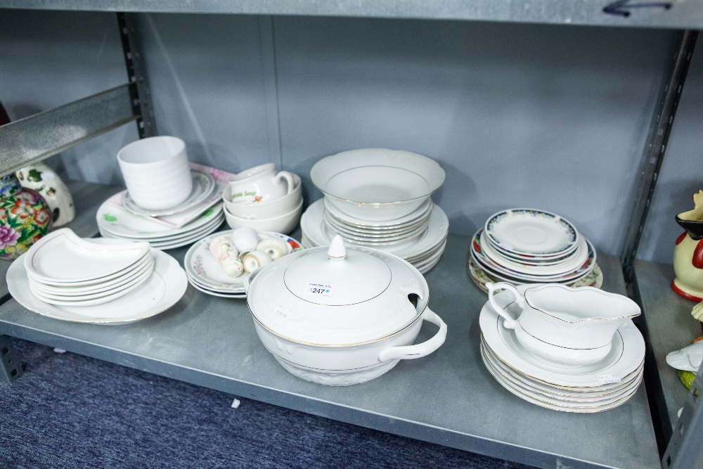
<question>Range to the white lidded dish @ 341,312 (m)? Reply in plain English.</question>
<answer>I'd estimate 1.02 meters.</answer>
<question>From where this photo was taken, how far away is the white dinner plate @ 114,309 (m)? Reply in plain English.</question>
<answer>About 1.20 meters from the camera.</answer>
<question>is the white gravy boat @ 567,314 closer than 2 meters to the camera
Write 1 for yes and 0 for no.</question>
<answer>1</answer>
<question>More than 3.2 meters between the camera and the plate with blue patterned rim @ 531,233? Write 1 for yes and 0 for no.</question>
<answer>0</answer>
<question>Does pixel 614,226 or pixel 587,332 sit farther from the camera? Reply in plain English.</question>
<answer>My answer is pixel 614,226.</answer>
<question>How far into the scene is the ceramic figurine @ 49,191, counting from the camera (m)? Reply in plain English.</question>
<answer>Roughly 1.44 meters from the viewpoint.</answer>
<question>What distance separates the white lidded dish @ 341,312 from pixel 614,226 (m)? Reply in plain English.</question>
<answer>Close to 0.59 meters.</answer>
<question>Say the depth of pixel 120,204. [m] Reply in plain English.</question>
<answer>I'd estimate 1.44 meters.</answer>
